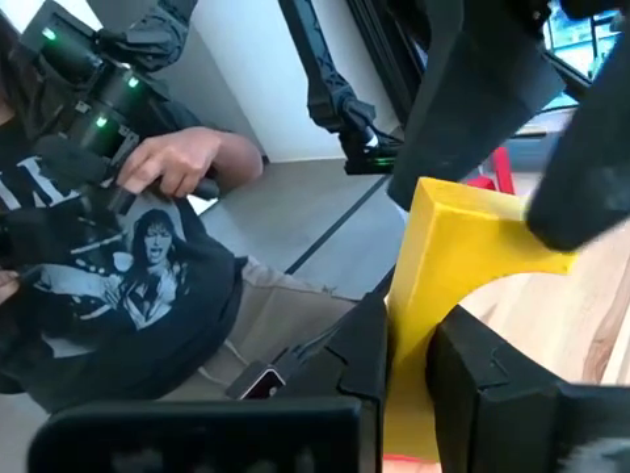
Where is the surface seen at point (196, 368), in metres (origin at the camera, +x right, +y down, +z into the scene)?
(-0.162, 0.182, 0.606)

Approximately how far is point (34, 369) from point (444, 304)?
1.912 feet

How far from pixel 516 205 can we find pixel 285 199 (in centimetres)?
317.0

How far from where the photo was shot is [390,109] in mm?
2857

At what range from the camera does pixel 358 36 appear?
102.49 inches

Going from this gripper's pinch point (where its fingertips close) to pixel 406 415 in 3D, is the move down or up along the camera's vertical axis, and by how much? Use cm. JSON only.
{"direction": "down", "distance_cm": 2.0}

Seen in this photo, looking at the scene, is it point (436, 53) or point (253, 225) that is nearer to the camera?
point (436, 53)

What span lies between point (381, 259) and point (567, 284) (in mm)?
1655

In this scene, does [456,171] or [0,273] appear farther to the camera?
[0,273]

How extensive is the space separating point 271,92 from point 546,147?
3160 millimetres

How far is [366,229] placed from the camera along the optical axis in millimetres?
2313

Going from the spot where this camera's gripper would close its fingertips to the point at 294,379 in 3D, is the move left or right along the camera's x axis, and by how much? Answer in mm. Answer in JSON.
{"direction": "left", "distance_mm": 25}

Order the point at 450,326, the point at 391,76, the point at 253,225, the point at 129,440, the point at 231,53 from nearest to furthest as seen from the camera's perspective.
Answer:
the point at 129,440, the point at 450,326, the point at 391,76, the point at 253,225, the point at 231,53

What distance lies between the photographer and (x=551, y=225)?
0.07 metres

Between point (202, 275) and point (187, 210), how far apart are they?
3.75 inches

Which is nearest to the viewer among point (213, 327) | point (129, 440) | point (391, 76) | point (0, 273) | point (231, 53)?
point (129, 440)

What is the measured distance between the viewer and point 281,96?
133.14 inches

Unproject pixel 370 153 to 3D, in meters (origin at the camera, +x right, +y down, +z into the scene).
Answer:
(0.101, -0.147, 0.750)

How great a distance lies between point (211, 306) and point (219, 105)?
10.532 ft

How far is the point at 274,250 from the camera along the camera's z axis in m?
2.61

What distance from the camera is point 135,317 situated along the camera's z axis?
1.810 feet

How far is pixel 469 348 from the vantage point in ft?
0.23

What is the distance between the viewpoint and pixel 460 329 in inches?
3.17

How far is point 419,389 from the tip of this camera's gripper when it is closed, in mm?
23

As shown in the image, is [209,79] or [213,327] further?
[209,79]

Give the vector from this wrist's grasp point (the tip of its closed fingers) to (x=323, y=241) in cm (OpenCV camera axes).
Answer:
(3.3, 0.8, 232.1)

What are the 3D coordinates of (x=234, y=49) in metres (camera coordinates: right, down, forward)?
(-0.604, -1.424, 3.316)
